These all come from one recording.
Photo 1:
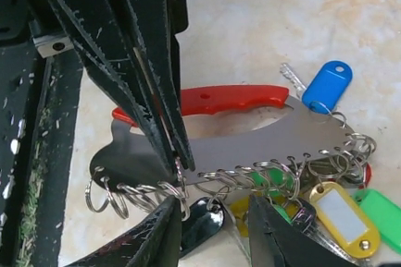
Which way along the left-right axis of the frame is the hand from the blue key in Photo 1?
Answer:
Left
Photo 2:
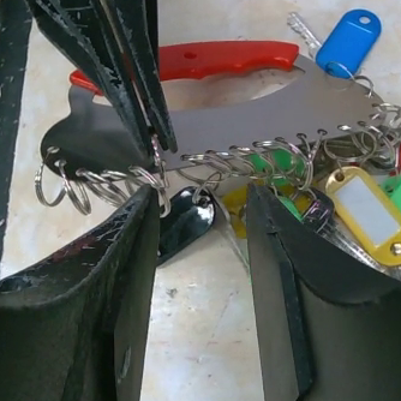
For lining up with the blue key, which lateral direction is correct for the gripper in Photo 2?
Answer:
Right
